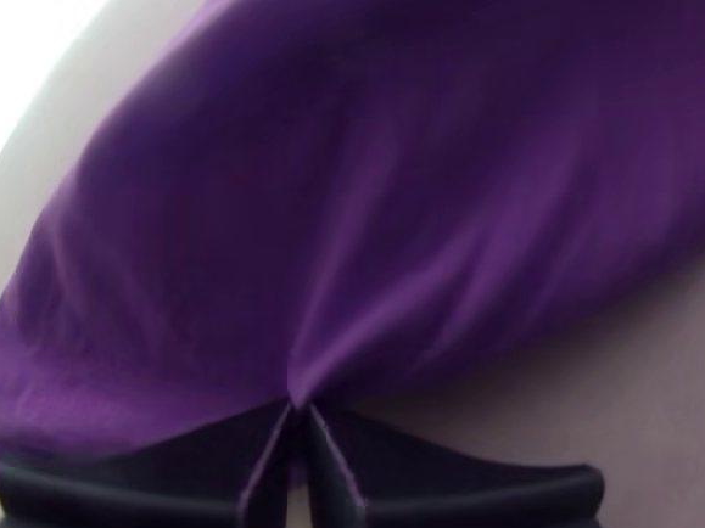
So how far away from us is the surface at [462, 248] in this picture? Give it in cm. Digits only. 10.8
How far does the camera sit from the surface at [452, 102]? Give it in cm. Digits only. 10.7
Can you tell how far the surface at [498, 203] is from the camera? Give it in cm. Digits only. 10.9
the depth at the surface at [210, 297]? Give it in cm. Digits only. 11.2
From where this photo was taken, how far away is the surface at [414, 112]? Give it in cm. Digits only. 10.7
